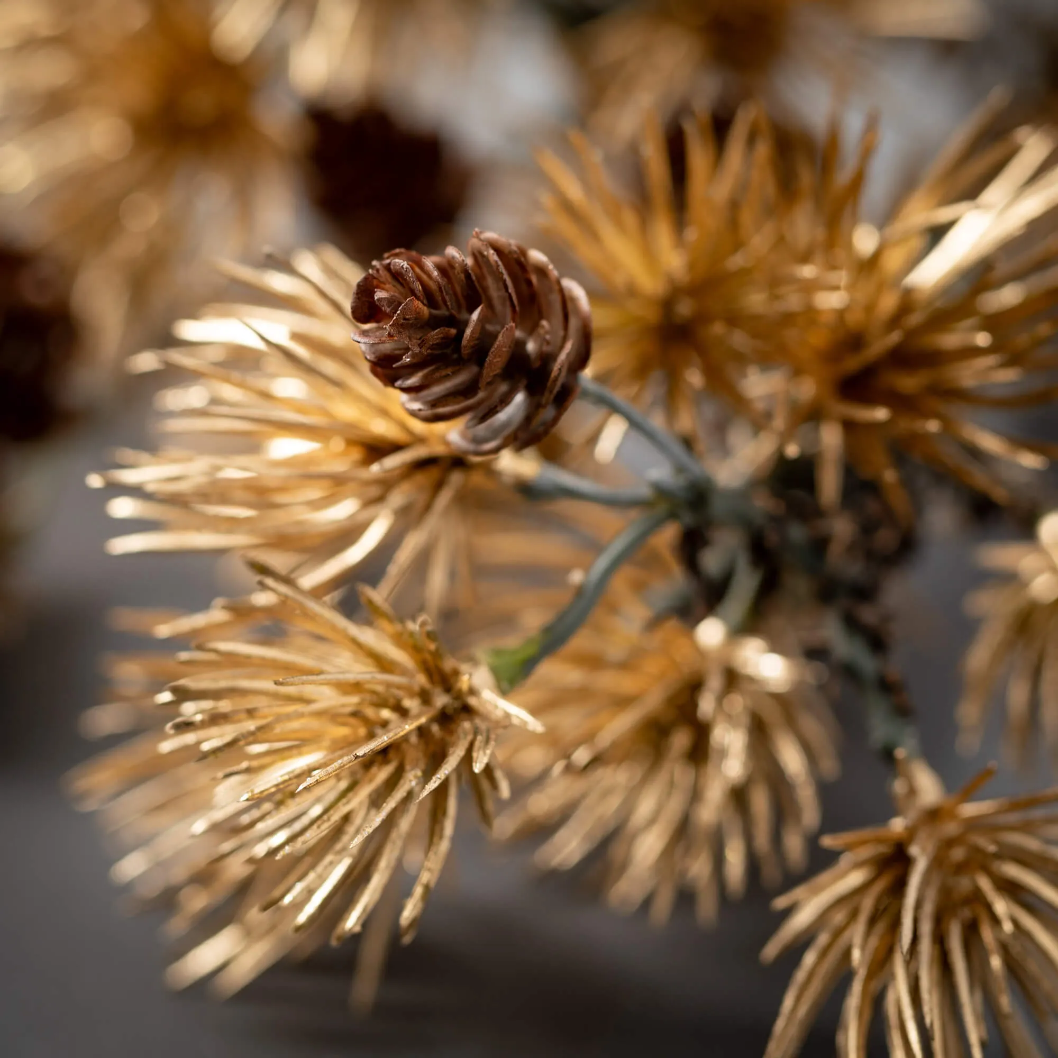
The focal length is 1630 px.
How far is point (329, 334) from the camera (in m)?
0.162
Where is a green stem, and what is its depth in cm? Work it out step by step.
Position in the image: (577, 606)
Edges: (497, 682), (666, 507)
Size in pixels = √((666 - 497)² + (682 - 507)²) = 243 px
Real size ≈ 2.4 cm
Distance = focal length · real size / size in pixels = 1630 · 2.4 / 243 = 16.1 cm
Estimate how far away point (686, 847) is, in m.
0.202
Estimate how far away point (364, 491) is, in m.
0.162
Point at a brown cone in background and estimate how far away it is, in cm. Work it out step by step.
Position in the image: (477, 339)
Edges: (356, 284), (576, 384)
Size in pixels = √((576 - 356)² + (384 - 284)²) = 242 px
Real size ≈ 2.1 cm
Distance = focal length · real size / size in pixels = 1630 · 2.1 / 242 = 14.1 cm
